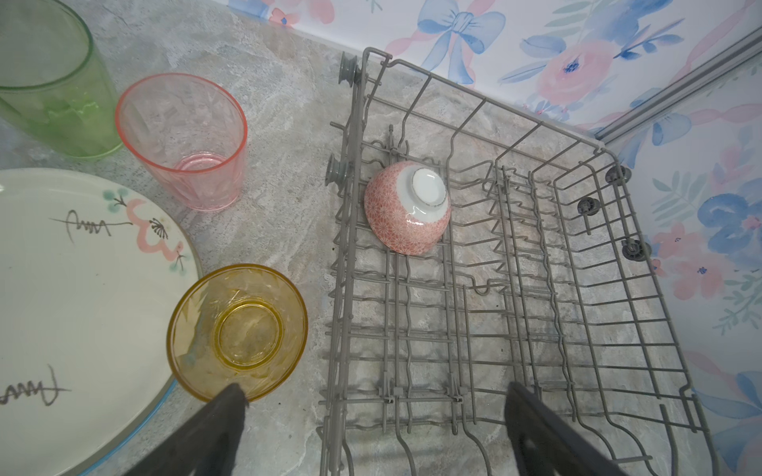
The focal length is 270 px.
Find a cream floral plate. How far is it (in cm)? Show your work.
Location: (83, 289)
Opposite edges: (100, 177), (100, 450)
Apparent span = 450 - 177 = 273 px
Actual span: about 18.2 cm
Distance = focal length * actual span / apparent span = 270 * 18.2 / 273 = 18.0 cm
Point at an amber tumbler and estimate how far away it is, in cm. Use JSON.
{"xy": [236, 332], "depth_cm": 25.1}
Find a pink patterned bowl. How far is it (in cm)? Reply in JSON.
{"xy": [408, 207], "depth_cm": 29.6}
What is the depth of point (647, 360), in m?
0.368
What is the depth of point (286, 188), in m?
0.310
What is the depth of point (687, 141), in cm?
55.0
